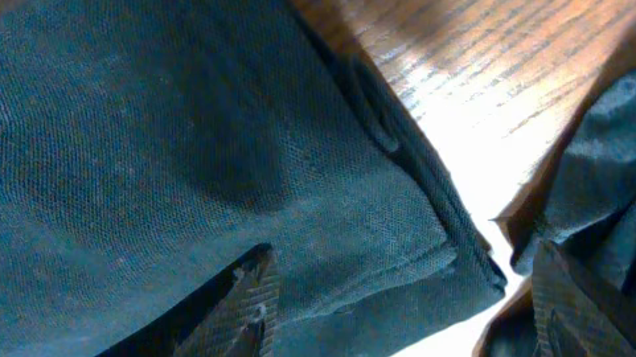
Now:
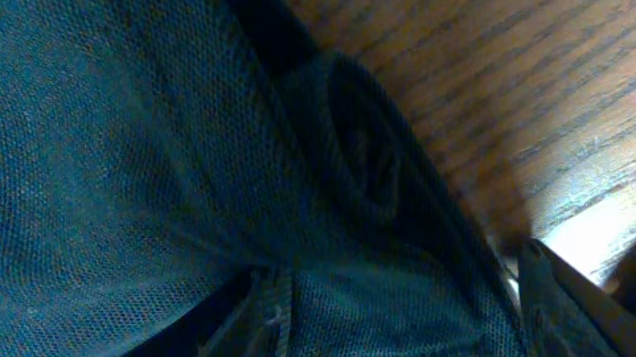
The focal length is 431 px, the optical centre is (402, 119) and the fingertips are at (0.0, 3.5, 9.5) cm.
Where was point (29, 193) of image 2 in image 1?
[121, 170]
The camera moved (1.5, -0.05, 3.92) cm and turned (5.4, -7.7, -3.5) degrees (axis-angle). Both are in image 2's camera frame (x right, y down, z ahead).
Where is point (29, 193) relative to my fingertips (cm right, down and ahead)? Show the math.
Same point in image 1: (121, 170)
Lens distortion: small
Without the rotation = (121, 170) rotated by (-5.4, 7.7, 3.5) degrees = (191, 192)
Disparity in x = 191 - 29 = 162 px
Pixels from centre = 191 - 402 = -211 px
Depth = (focal length × move right - pixels from centre × move ahead) / disparity = (431 × 1.5 - (-211) × 3.92) / 162 = (646.5 - (-827.12)) / 162 = 1473.62 / 162 = 9.1 cm
Right of the camera ≈ -8.0 cm
Down from the camera ≈ 1.6 cm
From the fingertips = (right, down, depth) - fingertips = (-8.0, 1.6, 9.1) - (0.0, 3.5, 9.5) = (-8.0, -1.9, -0.4) cm
Between the fingers? no
